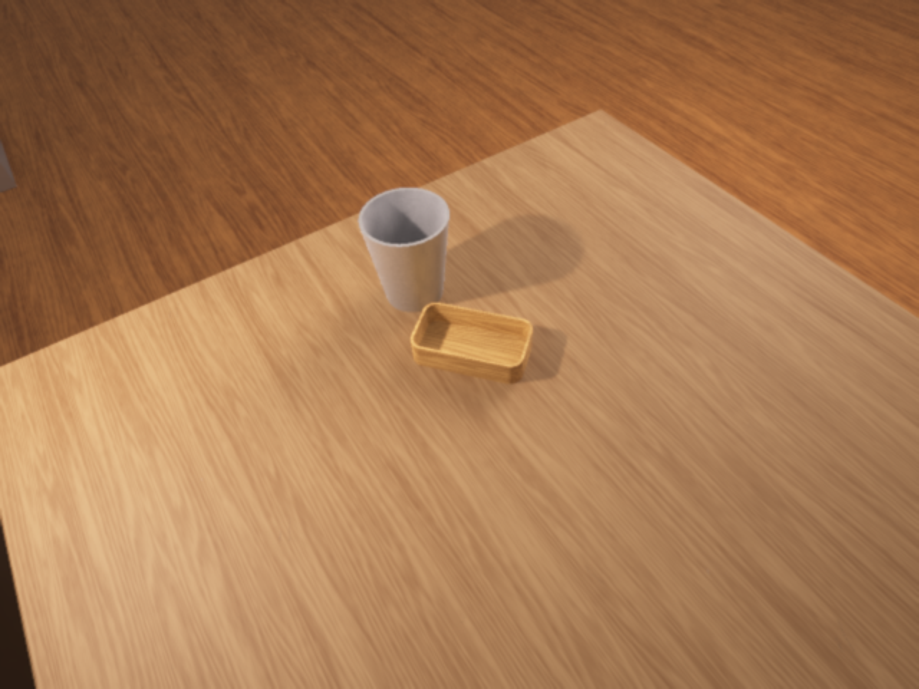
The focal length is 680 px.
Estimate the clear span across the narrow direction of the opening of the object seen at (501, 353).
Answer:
About 0.054 meters.
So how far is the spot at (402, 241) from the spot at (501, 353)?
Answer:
About 0.159 meters.
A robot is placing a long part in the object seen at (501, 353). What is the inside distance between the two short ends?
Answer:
About 0.103 meters.
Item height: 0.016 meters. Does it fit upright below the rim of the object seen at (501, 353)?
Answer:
Yep.
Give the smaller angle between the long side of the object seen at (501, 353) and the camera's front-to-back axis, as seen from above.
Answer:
About 69°.
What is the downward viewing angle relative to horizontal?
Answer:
About 50°.
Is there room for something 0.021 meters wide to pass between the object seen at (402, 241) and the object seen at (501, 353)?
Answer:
Nope.
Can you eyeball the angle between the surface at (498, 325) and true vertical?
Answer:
About 2°.
